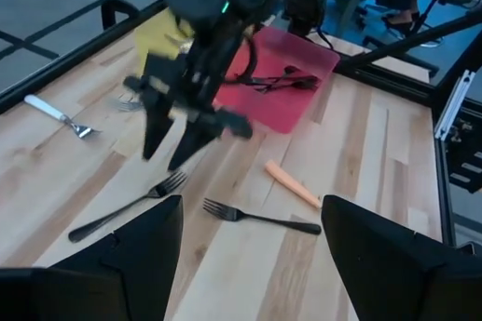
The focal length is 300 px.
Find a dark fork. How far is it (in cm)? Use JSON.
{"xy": [76, 234], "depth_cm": 38.4}
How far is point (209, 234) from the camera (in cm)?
41.2
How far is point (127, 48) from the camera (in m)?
0.66
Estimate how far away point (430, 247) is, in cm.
6.7
